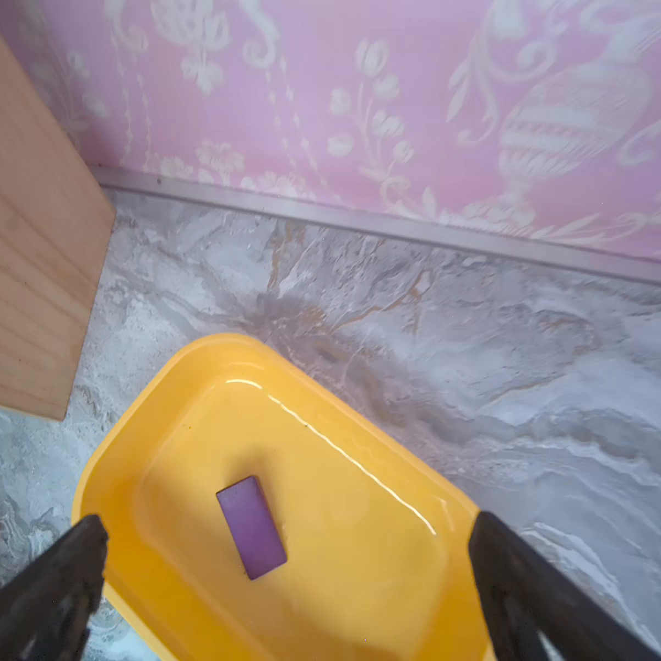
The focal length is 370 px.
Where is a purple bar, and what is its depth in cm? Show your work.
Position in the image: (243, 501)
Endpoints: (232, 535), (272, 519)
Apparent span = sqrt((272 - 232)^2 + (535 - 519)^2) = 43 px
Actual span: about 3.0 cm
Distance from the camera = focal length * actual span / apparent span = 370 * 3.0 / 43 = 25.8 cm
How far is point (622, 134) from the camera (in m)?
0.267
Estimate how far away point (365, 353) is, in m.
0.324
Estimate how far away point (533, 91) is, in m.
0.255
